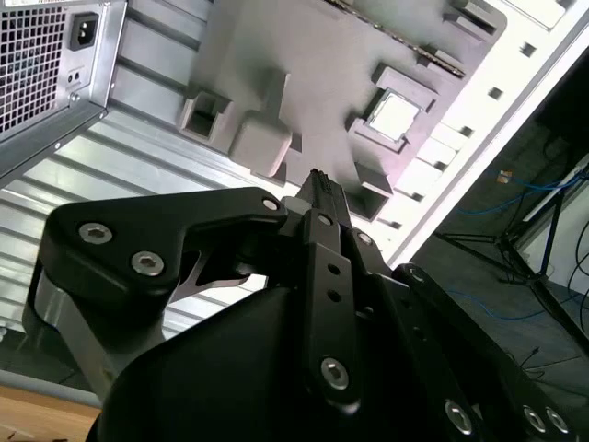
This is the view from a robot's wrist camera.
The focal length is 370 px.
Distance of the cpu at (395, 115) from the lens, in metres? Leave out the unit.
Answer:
0.317
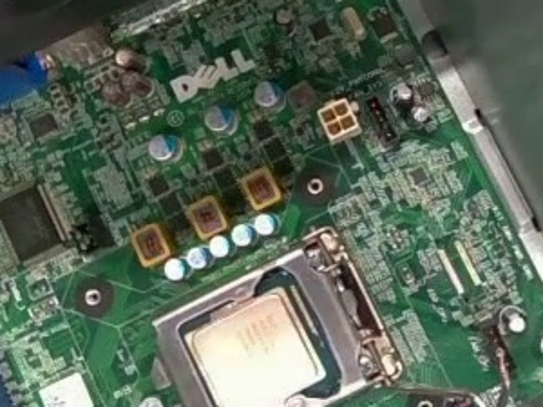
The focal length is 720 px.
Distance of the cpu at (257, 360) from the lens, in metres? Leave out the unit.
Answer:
0.218
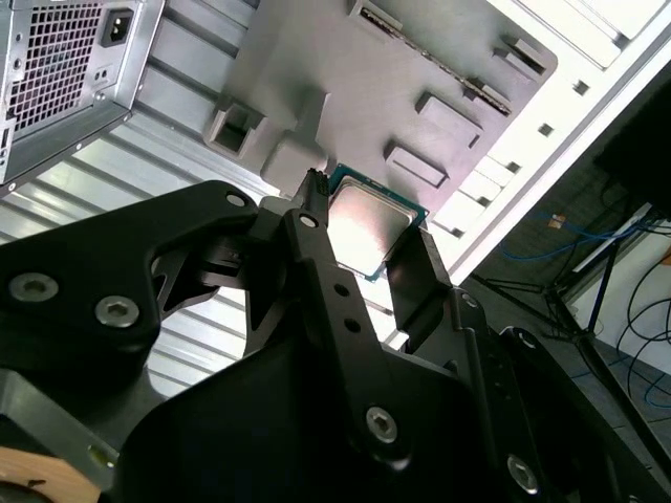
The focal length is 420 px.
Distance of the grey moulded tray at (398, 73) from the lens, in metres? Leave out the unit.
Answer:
0.326
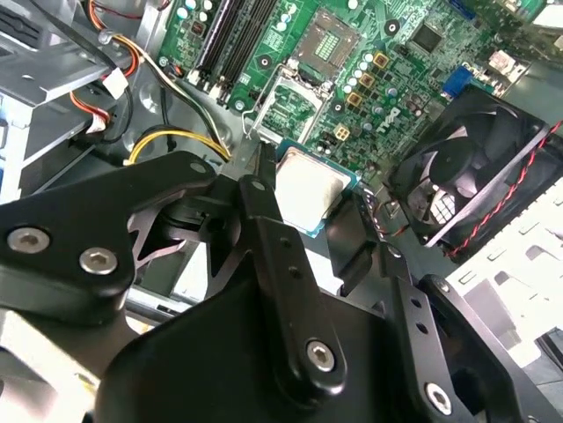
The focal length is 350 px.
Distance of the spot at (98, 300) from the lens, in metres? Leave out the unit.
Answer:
0.062
